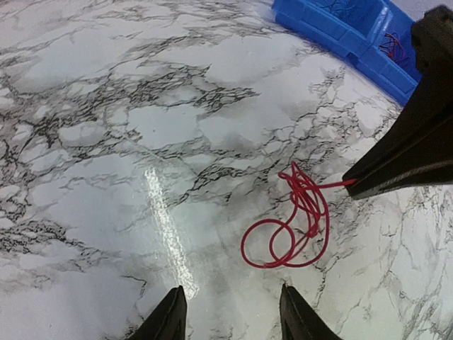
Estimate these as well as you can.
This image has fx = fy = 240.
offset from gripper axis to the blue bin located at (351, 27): Right 17.1 centimeters, up 16.6 centimeters.
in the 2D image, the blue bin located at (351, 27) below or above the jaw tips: Above.
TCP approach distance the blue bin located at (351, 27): 27.0 centimeters.
